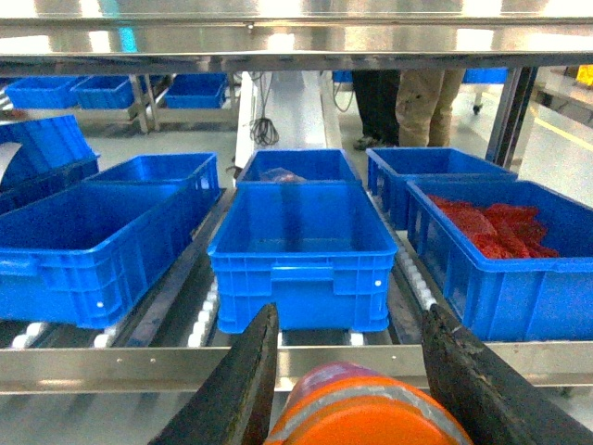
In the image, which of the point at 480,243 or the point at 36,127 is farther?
the point at 36,127

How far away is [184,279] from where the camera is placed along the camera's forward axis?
82.4cm

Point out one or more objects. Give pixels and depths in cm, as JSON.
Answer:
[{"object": "orange cap", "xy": [367, 413], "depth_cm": 6.6}]

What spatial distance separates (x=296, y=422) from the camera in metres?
0.07

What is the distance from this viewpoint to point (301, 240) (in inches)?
40.29

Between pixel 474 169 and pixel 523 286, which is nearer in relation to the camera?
pixel 523 286

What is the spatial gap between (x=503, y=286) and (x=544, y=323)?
0.12m

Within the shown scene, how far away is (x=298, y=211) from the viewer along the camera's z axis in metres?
1.02

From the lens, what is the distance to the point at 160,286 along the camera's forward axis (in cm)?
84.5

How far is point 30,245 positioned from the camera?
852 millimetres

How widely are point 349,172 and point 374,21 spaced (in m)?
0.76

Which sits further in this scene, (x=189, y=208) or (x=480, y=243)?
(x=189, y=208)

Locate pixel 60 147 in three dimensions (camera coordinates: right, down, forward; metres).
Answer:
(-0.796, -0.260, 1.237)

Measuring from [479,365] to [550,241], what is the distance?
1000 mm

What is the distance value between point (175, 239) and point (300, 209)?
0.34 meters

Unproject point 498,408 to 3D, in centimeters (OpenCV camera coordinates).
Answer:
(3.3, 3.1, 6.2)

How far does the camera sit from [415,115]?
1.77 m

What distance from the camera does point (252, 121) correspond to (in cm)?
176.9
